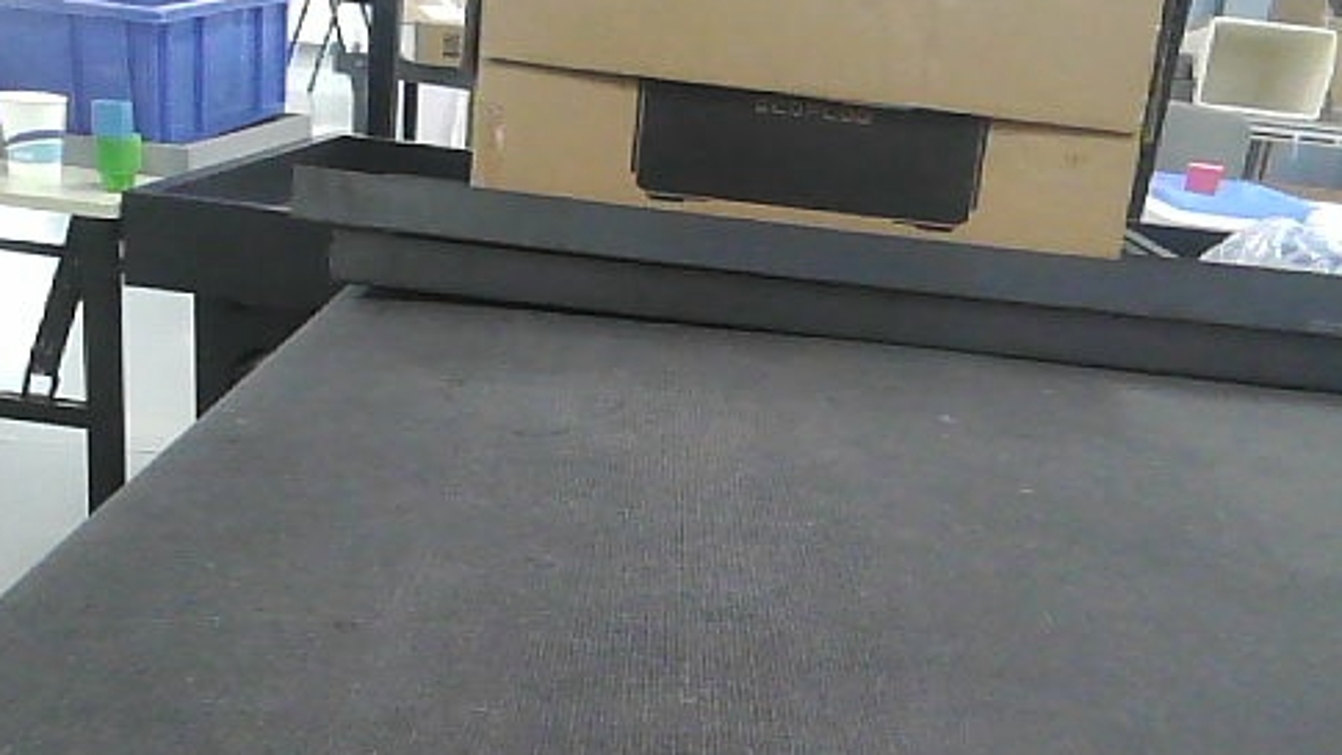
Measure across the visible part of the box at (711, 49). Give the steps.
True size ≈ 45.4 cm
Edge pixels: (474, 22), (1145, 100)
Size in pixels = √((1145 - 474)² + (100 - 22)²) = 676 px
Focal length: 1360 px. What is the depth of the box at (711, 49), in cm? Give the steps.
Depth = focal length × true size / size in pixels = 1360 × 45.4 / 676 = 91.3 cm
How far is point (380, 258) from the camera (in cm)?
92.8
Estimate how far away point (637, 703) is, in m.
0.46
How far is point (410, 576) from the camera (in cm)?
53.3
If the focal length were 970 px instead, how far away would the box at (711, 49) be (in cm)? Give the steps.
Depth = focal length × true size / size in pixels = 970 × 45.4 / 676 = 65.1 cm
